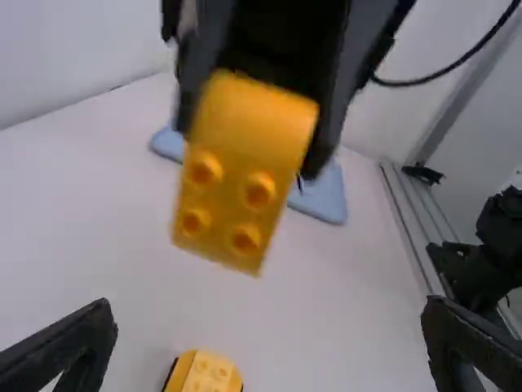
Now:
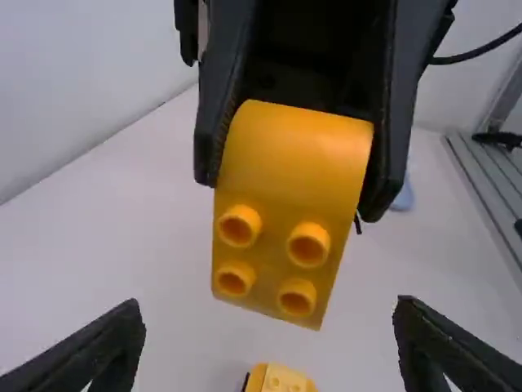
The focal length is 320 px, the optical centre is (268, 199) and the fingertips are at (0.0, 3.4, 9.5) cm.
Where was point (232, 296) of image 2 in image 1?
[190, 236]
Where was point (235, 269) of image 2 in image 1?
[197, 211]
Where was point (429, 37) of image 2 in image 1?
[372, 44]
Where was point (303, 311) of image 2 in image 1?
[247, 251]
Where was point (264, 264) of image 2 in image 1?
[221, 208]
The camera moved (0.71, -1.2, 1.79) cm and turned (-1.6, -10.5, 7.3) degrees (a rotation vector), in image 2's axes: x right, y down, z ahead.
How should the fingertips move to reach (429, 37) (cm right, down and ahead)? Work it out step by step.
Same point in image 1: (372, 44)
Lens distortion: too large to triangulate
Estimated depth ≈ 7.5 cm
Right of the camera = (x - centre x) · depth / focal length = (429 - 268) · 7.5 / 320 = 3.8 cm
Down from the camera = (y - centre y) · depth / focal length = (37 - 199) · 7.5 / 320 = -3.8 cm
Offset = (right, down, depth) - fingertips = (3.8, -3.8, 7.5) - (0.0, 3.4, 9.5) = (3.8, -7.2, -2.0) cm
Between the fingers? no
